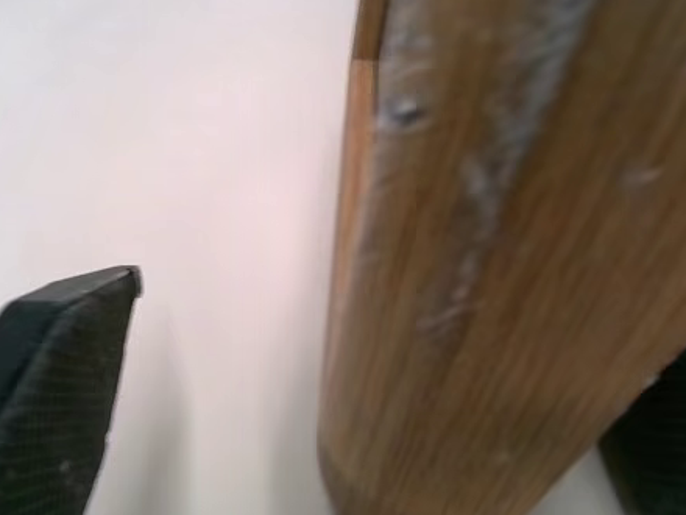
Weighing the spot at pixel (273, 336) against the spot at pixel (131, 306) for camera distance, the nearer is the spot at pixel (131, 306).
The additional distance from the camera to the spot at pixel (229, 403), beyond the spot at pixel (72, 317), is 3 cm.
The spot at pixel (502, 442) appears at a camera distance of 6 cm.
